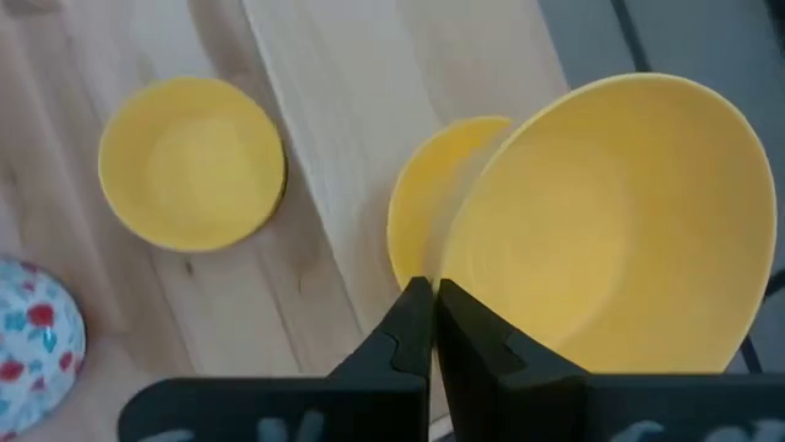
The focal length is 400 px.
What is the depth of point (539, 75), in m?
0.273
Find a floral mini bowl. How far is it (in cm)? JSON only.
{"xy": [42, 324], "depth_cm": 27.6}
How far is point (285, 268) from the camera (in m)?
0.355
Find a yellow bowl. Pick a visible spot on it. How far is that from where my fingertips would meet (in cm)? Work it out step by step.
Where the fingertips would meet: at (432, 290), depth ≈ 10.9 cm
Yellow bowl: at (191, 163), depth ≈ 30.9 cm
Ahead = object depth - fingertip depth = 30.9 - 10.9 = 20.0 cm
Right of the fingertips ≈ -16.9 cm
Down from the fingertips ≈ -6.5 cm
Total distance = √(ahead² + right² + down²) = √(20.0² + (-16.9)² + (-6.5)²) = 27.0 cm
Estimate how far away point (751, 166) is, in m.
0.127
